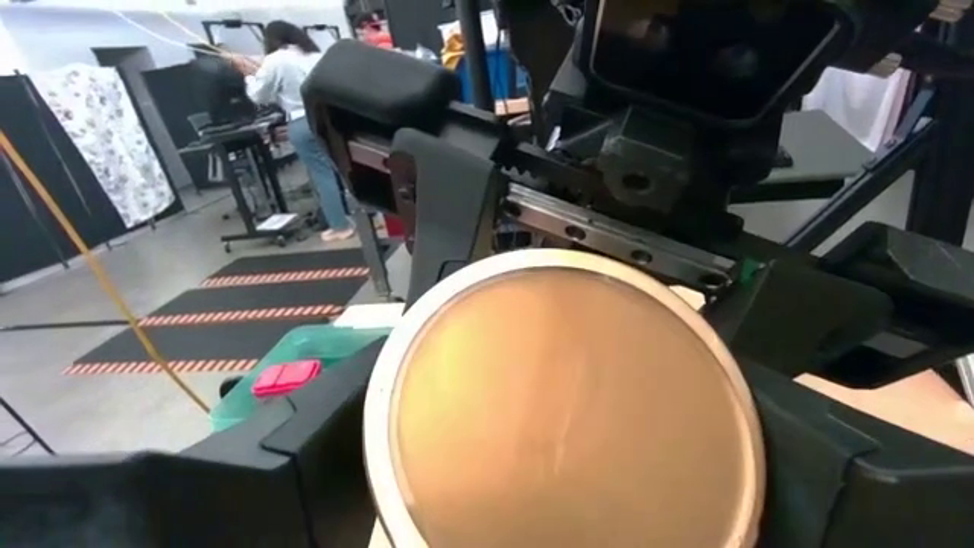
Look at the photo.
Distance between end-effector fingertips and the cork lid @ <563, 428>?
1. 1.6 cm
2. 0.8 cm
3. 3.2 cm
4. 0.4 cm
3
